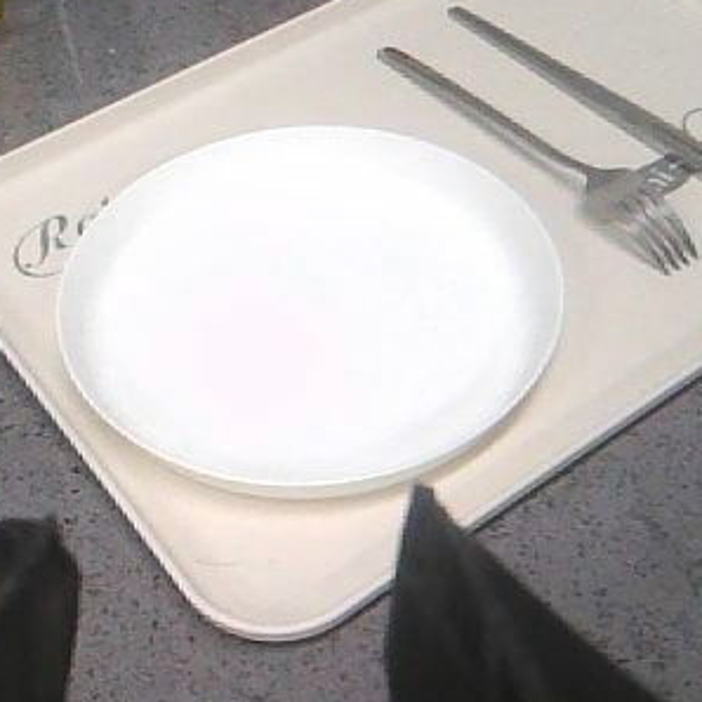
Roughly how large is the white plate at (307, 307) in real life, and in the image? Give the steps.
Actual size ≈ 18.1 cm
Edges: (60, 312), (561, 312)
Size in pixels = 561 − 60 = 501 px
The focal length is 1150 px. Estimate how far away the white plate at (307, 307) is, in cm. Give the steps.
Depth = focal length × actual size / size in pixels = 1150 × 18.1 / 501 = 41.5 cm
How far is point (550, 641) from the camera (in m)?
0.093
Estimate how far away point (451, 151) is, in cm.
49.5
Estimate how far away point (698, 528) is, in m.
0.361
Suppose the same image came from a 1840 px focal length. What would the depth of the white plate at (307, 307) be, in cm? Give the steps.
Depth = focal length × actual size / size in pixels = 1840 × 18.1 / 501 = 66.5 cm
